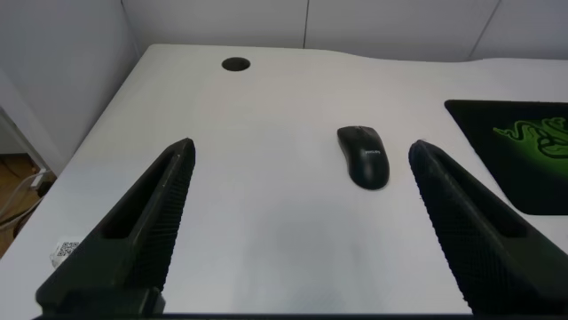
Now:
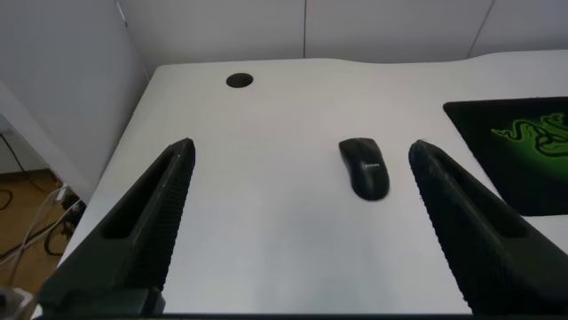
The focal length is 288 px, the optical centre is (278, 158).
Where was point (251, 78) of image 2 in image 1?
[248, 63]
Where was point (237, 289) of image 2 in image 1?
[219, 275]
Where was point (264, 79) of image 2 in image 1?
[262, 66]
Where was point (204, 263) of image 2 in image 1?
[184, 246]
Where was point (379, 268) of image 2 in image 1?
[376, 259]
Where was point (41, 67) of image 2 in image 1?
[14, 15]
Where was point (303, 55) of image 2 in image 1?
[303, 45]
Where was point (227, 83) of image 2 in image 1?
[223, 65]
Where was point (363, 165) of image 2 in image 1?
[362, 152]
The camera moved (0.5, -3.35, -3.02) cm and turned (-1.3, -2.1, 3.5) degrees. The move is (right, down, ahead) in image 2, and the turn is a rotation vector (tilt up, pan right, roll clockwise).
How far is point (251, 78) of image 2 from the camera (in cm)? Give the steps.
Match in image 1: (248, 63)
Lens distortion: small
With the camera's turn undone = (248, 63) rotated by (1.3, 2.1, -3.5) degrees = (252, 58)
Parallax in y = 58 − 78 = -20 px
Pixels from centre = 58 − 158 = -100 px
Depth = (focal length × move down − pixels from centre × move ahead) ÷ parallax = (288 × (-3.35) − (-100) × (-3.02)) ÷ (-20) = (-964.8 − 302) ÷ (-20) = -1266.8 ÷ (-20) = 63.3 cm
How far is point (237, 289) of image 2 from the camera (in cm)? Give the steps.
Match in image 1: (219, 275)
Lens distortion: small
With the camera's turn undone = (219, 275) rotated by (1.3, 2.1, -3.5) degrees = (237, 270)
Parallax in y = 270 − 289 = -19 px
Pixels from centre = 270 − 158 = 112 px
Depth = (focal length × move down − pixels from centre × move ahead) ÷ parallax = (288 × (-3.35) − 112 × (-3.02)) ÷ (-19) = (-964.8 − (-338.24)) ÷ (-19) = -626.56 ÷ (-19) = 33.0 cm
